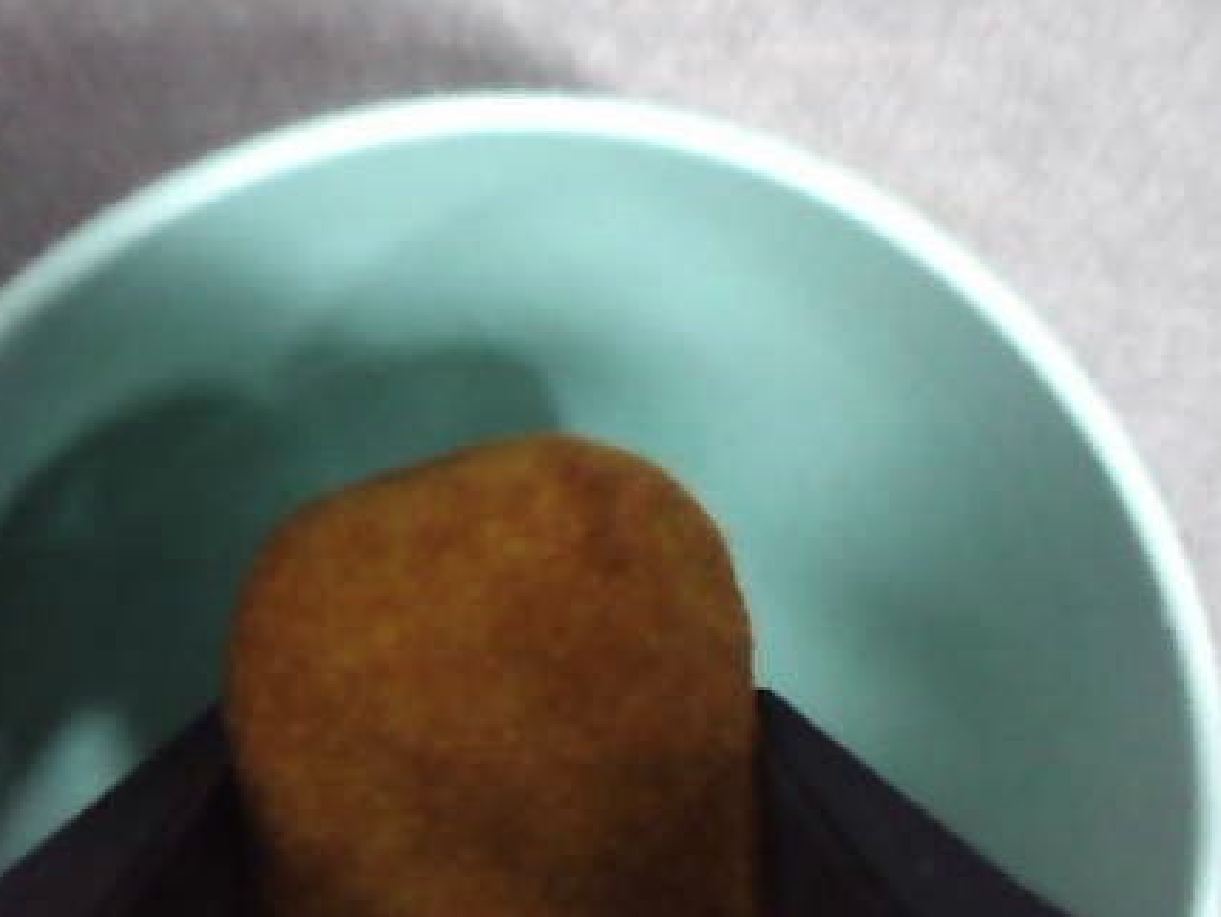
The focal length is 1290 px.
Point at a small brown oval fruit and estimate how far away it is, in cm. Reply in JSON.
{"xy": [495, 719], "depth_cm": 10.0}
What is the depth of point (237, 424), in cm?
14.7
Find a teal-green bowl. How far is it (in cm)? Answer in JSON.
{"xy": [376, 288], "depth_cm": 13.7}
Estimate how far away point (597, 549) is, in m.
0.110
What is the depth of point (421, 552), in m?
0.109
